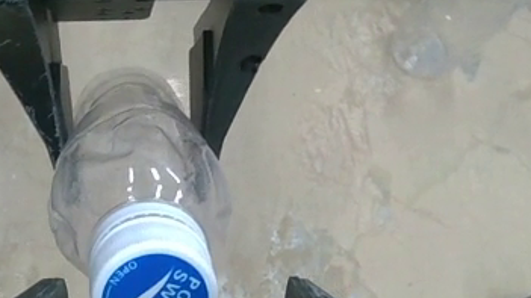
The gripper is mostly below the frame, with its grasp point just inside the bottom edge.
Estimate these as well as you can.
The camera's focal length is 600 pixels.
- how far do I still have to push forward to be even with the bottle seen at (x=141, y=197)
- approximately 0.8 in
